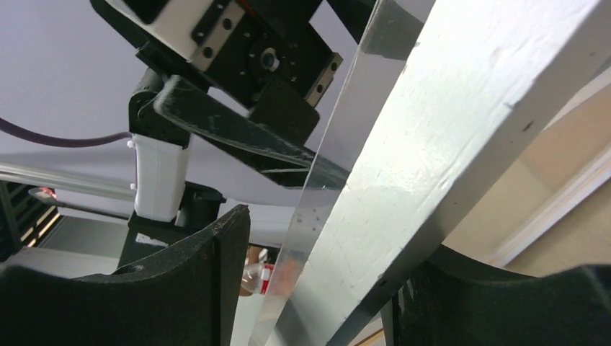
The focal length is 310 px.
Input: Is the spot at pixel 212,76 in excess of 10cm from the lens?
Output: Yes
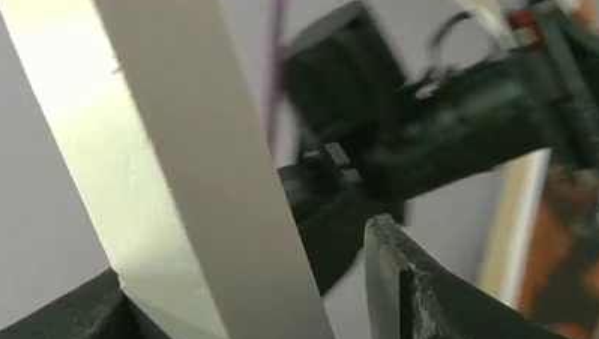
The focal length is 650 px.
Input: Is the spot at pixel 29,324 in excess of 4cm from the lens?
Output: Yes
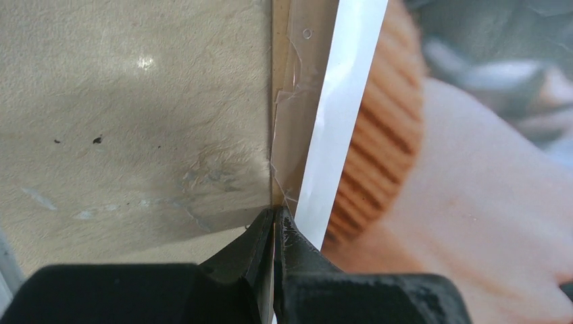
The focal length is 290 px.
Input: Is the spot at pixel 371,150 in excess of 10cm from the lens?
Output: Yes
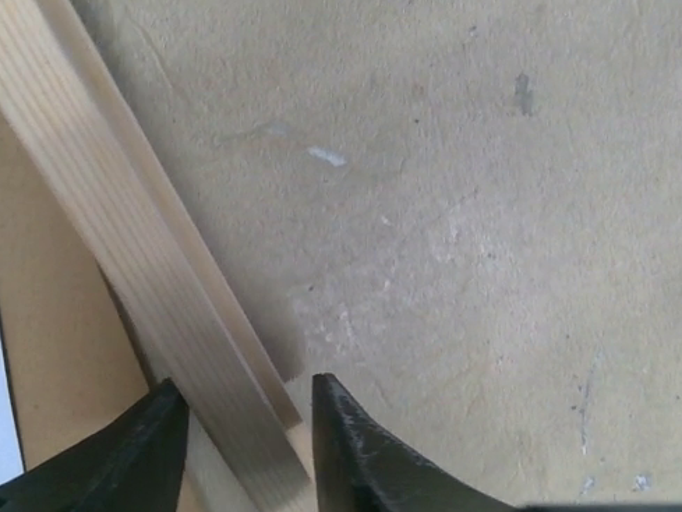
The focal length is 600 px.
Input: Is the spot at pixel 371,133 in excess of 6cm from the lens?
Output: Yes
